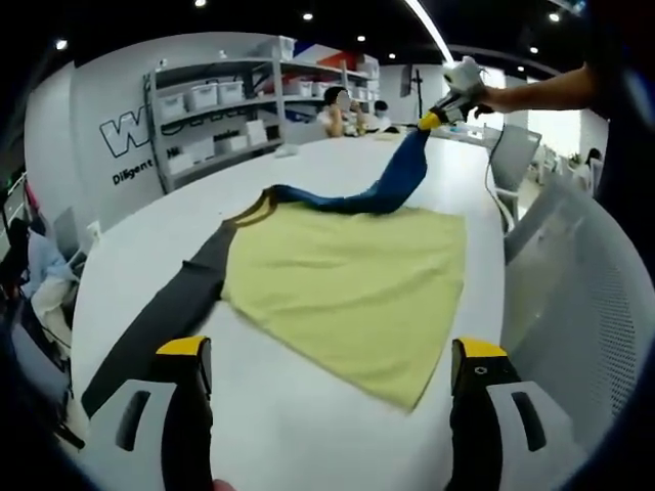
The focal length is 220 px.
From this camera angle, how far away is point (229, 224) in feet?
1.348

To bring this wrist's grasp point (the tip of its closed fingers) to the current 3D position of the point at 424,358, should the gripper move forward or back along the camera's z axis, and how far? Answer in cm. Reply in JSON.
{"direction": "forward", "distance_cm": 4.3}

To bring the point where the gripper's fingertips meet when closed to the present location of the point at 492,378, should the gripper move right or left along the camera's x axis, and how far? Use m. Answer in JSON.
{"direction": "right", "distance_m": 0.067}

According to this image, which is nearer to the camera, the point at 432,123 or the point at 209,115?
the point at 432,123

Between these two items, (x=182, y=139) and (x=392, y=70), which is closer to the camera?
(x=182, y=139)

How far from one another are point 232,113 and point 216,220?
107.12 inches

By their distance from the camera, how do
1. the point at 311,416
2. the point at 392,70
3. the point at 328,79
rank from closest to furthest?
the point at 311,416, the point at 328,79, the point at 392,70

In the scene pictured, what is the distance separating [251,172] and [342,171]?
15.92 inches

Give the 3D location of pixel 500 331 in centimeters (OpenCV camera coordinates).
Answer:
(18.7, 9.6, 17.2)

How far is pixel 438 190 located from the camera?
1.666 ft

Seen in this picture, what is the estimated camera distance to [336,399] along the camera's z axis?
147mm

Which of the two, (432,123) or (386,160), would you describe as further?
(386,160)

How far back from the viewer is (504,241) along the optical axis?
0.313 meters

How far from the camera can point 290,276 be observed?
275 mm

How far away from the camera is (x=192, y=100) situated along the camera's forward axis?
54.79 inches

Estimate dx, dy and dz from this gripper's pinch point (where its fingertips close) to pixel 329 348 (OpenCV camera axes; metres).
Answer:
(0.000, 0.047, 0.064)

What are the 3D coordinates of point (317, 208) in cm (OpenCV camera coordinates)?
(-2.9, -7.5, 44.0)

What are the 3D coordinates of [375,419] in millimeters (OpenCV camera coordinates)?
(34, 138, 128)

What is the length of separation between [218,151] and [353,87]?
9.305 ft

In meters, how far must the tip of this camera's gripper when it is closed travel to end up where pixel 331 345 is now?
0.080

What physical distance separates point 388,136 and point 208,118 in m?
2.209

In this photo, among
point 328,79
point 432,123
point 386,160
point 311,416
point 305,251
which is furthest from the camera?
point 328,79

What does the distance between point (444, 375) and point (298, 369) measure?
13.4cm

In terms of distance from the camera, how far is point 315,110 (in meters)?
3.408

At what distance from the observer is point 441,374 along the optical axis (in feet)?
0.497

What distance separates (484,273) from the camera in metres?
0.249

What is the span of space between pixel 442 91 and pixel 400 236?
18.714 feet
